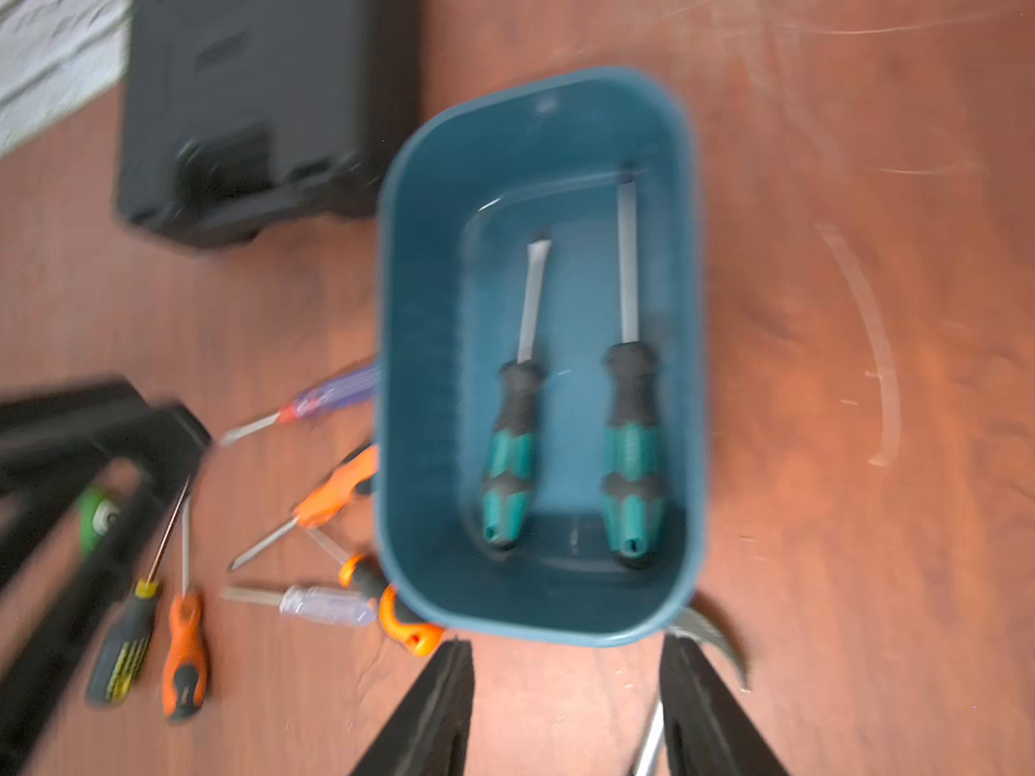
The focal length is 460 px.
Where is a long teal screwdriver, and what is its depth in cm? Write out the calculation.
Location: (511, 462)
Edges: (498, 547), (547, 235)
Size in the image = sqrt((547 - 498)^2 + (547 - 235)^2) = 316 px
Real size: about 17.3 cm
Depth = focal length * real size / size in the image = 460 * 17.3 / 316 = 25.2 cm
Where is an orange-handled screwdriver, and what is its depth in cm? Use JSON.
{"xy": [186, 662], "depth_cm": 34.7}
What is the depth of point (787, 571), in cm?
23.3
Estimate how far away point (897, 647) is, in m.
0.216
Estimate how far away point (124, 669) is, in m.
0.370
